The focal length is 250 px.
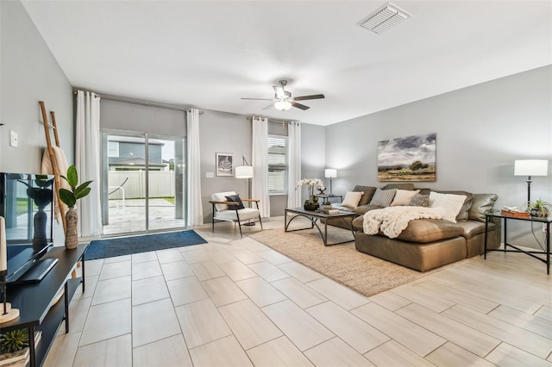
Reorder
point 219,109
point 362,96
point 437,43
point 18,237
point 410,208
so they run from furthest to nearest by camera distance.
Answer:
point 219,109 → point 362,96 → point 410,208 → point 437,43 → point 18,237

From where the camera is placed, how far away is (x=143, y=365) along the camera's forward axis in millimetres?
1507

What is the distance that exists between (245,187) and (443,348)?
502 cm

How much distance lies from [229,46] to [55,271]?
2.74 metres

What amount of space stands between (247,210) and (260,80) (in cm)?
245

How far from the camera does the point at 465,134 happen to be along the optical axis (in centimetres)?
438

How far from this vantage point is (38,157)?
2.72m

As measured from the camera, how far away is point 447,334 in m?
1.78

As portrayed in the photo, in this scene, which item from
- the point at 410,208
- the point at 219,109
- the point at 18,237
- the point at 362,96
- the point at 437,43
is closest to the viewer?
the point at 18,237

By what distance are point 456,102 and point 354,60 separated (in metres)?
2.47

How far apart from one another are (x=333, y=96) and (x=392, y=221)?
2.66 m

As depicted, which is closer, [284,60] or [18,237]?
[18,237]

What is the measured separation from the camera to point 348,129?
6.70m

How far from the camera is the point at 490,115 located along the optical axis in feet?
13.3

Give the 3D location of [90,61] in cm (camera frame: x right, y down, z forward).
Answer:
(-248, -164, 337)

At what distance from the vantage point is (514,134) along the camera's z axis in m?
3.80

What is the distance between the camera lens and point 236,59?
3297 mm

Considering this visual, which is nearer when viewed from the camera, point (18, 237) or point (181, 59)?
point (18, 237)

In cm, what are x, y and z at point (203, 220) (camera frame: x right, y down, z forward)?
(-162, 81, 559)

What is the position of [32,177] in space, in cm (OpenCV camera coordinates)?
(-185, -5, 191)

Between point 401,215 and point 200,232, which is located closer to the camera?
point 401,215

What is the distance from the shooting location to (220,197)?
17.2ft

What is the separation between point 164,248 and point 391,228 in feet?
11.0
